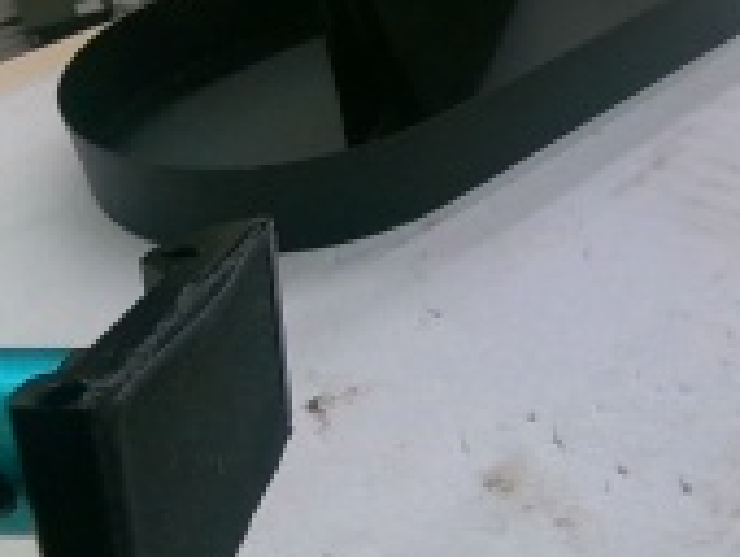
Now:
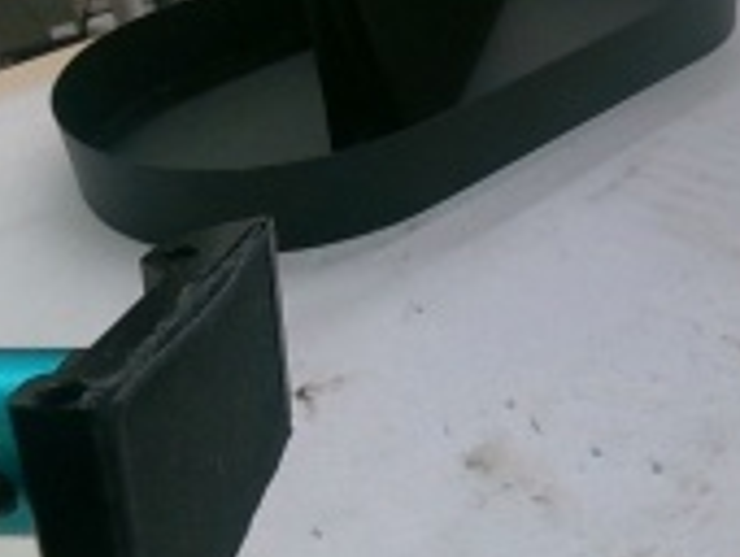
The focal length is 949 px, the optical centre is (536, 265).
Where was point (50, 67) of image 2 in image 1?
[59, 58]
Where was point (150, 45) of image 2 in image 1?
[156, 35]
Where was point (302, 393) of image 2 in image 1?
[314, 406]
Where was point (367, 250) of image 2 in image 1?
[383, 249]
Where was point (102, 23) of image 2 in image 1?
[126, 0]
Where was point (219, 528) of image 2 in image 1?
on the gripper
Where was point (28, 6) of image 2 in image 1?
out of view
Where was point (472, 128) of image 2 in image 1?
[491, 119]
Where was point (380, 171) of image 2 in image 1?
[396, 167]
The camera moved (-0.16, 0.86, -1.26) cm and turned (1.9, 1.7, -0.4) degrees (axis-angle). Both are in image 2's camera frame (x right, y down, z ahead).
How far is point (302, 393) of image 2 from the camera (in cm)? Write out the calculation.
Match in image 1: (314, 406)
Lens distortion: small
Without the rotation = (314, 406) rotated by (-1.9, -1.7, 0.4) degrees = (282, 438)
Parallax in y = 438 - 393 = 45 px
Pixels from centre = 438 - 265 = 173 px
Depth = (focal length × move down - pixels from centre × move ahead) / parallax = (949 × 0.86 - 173 × (-1.26)) / 45 = (816.14 - (-217.98)) / 45 = 1034.12 / 45 = 23.0 cm
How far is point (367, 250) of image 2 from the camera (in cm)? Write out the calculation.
Match in image 1: (383, 249)
Lens distortion: small
Without the rotation = (383, 249) rotated by (-1.9, -1.7, 0.4) degrees = (354, 279)
Parallax in y = 279 - 250 = 29 px
Pixels from centre = 279 - 265 = 14 px
Depth = (focal length × move down - pixels from centre × move ahead) / parallax = (949 × 0.86 - 14 × (-1.26)) / 29 = (816.14 - (-17.64)) / 29 = 833.78 / 29 = 28.8 cm
